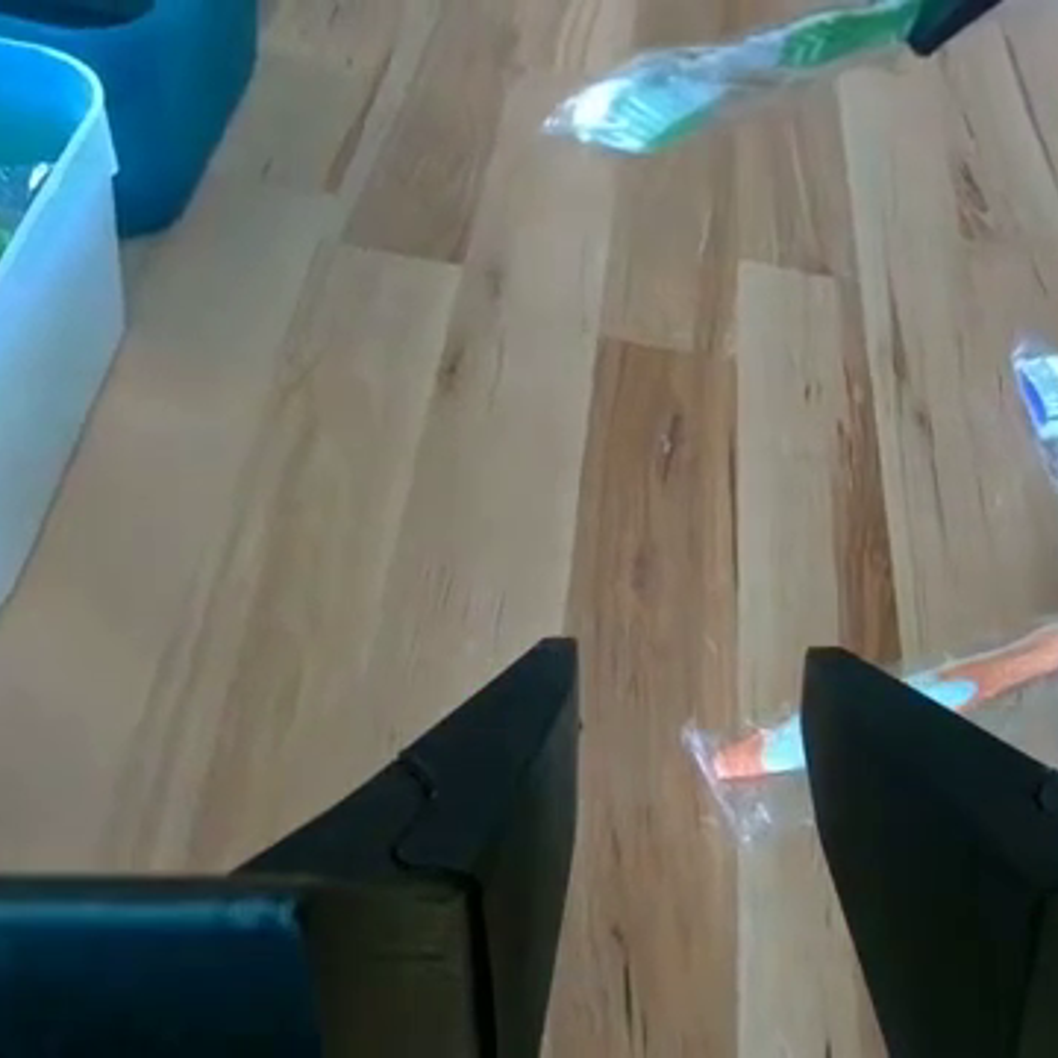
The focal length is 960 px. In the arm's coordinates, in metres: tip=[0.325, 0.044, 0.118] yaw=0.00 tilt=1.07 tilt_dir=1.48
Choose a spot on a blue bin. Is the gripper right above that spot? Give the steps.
Blue bin: at (168, 48)
Spot straight below the gripper: (572, 985)
Offset right in the picture ~ -0.122 m
Offset up in the picture ~ 0.201 m
Picture right, in the arm's axes = (cos(yaw), sin(yaw)) = (cos(0.00), sin(0.00)) = (1.000, 0.000)
Picture up, in the arm's axes = (-sin(yaw), cos(yaw)) = (0.000, 1.000)
Move = offset right * picture right + offset up * picture up = -0.122 * (1.000, 0.000) + 0.201 * (0.000, 1.000) = (-0.122, 0.201) m
New position = tip + move = (0.325, 0.044) + (-0.122, 0.201) = (0.203, 0.245) m
Length of the move = sqrt((-0.122)**2 + 0.201**2) = 0.235 m
Lined up (within 0.02 m)? 0.235 >= 0.02, so no
